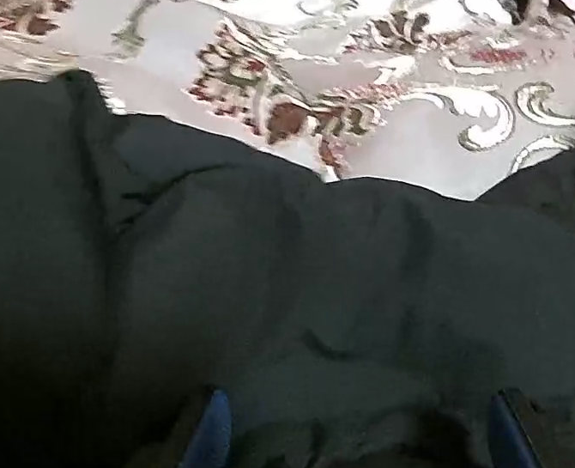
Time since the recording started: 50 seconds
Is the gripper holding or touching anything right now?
It's hard to tell, because only small dark bluish shapes show at the bottom edge and no clear grip is visible.
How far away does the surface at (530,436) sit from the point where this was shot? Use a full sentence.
In camera coordinates, the surface at (530,436) has a depth of 8.5 centimetres.
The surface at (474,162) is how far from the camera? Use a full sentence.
The image puts the surface at (474,162) at a depth of 25.2 centimetres.
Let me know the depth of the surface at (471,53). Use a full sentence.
From where the picture was taken, the surface at (471,53) is about 32.6 centimetres away.
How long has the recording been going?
50 seconds
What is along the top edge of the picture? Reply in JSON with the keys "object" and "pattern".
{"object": "shiny pale cloth", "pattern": "ornate scrolls and floral shapes"}
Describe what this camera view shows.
A large piece of dark, wrinkled fabric fills most of the view. Behind it, along the top, is a shiny pale cloth with an ornate pattern of scrolls and reddish-brown flowers or leaves. Small dark bluish shapes show at the bottom edge.
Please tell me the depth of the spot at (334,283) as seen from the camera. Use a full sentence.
The distance from the camera to the spot at (334,283) is 13.2 centimetres.
